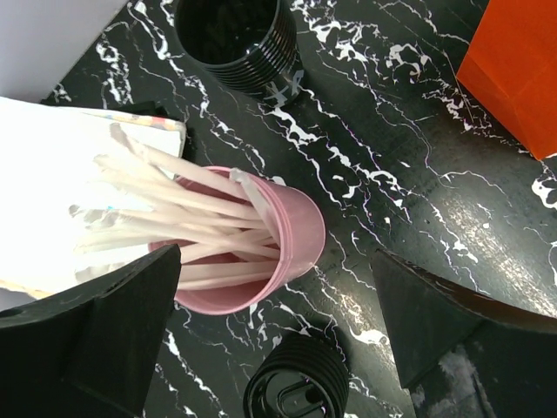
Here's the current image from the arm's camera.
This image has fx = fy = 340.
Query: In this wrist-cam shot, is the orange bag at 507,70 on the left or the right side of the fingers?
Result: Right.
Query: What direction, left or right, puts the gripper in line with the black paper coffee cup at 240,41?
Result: Left.
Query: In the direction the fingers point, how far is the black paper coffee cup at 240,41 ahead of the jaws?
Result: 26.6 centimetres.
